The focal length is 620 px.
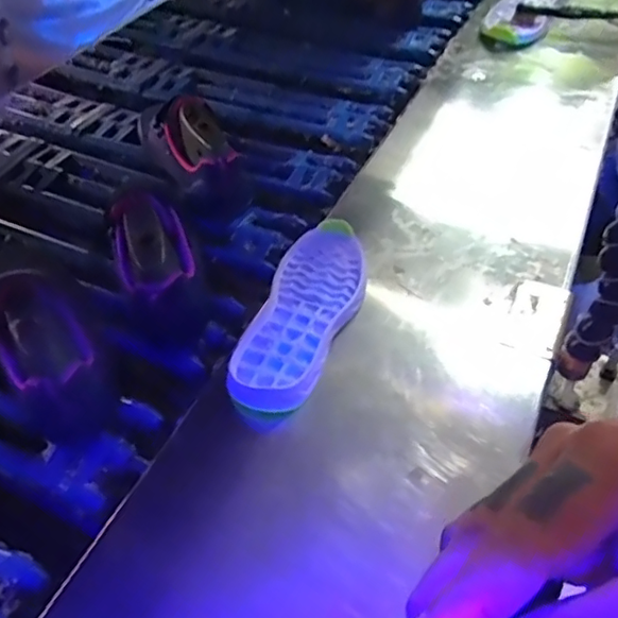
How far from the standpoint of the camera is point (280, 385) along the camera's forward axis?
46.3cm

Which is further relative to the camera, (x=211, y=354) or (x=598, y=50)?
(x=598, y=50)

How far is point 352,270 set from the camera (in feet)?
1.855

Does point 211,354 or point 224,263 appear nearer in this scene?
point 211,354

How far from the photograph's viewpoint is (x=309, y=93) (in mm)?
907

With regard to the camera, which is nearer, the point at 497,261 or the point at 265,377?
the point at 265,377

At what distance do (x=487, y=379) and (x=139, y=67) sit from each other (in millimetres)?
754

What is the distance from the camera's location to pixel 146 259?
1.664ft

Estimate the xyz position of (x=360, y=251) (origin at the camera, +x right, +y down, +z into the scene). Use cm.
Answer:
(4.8, -5.4, 57.7)

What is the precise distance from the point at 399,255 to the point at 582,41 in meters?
0.613

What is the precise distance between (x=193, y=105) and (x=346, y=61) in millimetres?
376

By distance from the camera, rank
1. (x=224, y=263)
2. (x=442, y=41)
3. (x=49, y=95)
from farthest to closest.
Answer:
(x=442, y=41)
(x=49, y=95)
(x=224, y=263)

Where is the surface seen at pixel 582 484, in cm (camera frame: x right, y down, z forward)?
(8.1, 5.2, 18.4)

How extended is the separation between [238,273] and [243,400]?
19.4cm

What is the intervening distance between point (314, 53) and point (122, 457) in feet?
2.454

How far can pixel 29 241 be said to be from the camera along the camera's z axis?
660 millimetres

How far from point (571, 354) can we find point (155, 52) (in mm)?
805

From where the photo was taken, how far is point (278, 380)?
18.49 inches

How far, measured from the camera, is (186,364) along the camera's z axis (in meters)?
0.539

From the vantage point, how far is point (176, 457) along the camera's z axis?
54.4 cm

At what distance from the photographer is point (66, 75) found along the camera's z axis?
0.942m

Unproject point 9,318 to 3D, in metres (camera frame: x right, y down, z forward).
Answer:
(-0.222, 0.007, 0.454)

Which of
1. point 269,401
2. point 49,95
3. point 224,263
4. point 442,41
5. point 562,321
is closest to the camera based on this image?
point 269,401
